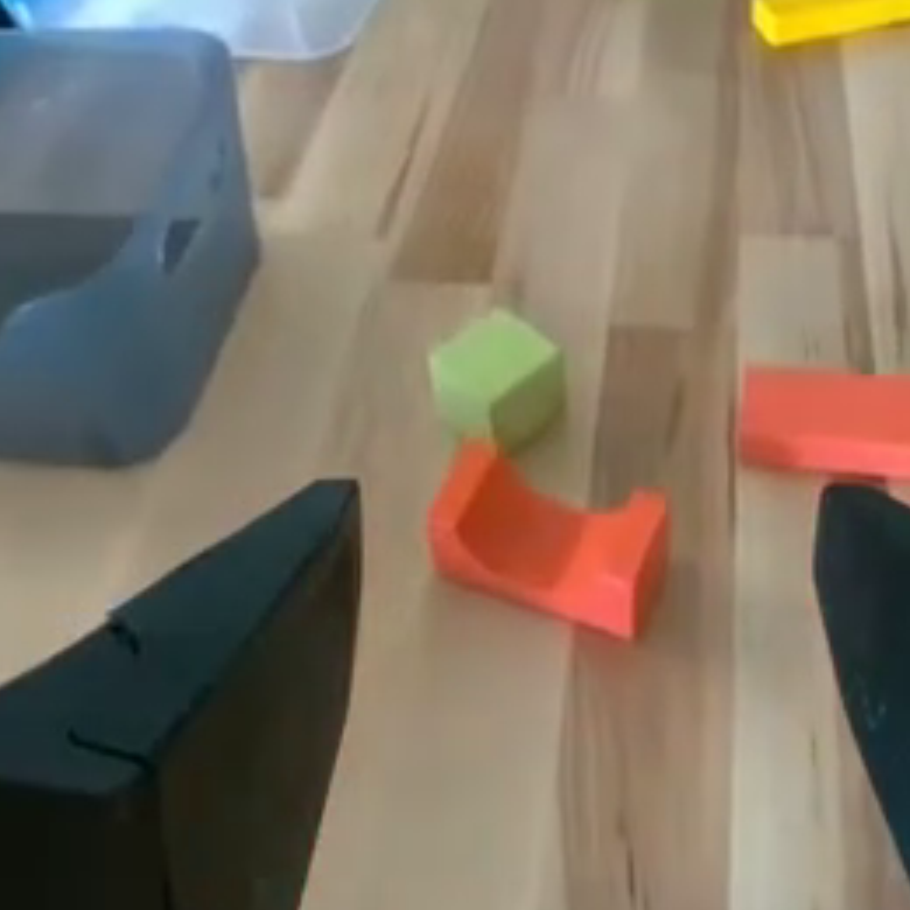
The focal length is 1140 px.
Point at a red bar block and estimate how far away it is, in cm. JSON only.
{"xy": [845, 425], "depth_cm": 33.4}
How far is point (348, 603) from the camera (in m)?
0.097
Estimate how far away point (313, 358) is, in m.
0.396
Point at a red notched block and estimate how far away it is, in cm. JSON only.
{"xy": [551, 540], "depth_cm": 31.8}
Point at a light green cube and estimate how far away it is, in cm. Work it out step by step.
Pixel: (498, 372)
Opposite edges: (448, 431), (545, 334)
Span in pixels = sqrt((545 - 448)^2 + (431 - 334)^2) = 137 px
Actual span ≈ 4.4 cm
Distance = focal length * actual span / span in pixels = 1140 * 4.4 / 137 = 36.6 cm
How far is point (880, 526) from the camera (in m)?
0.095
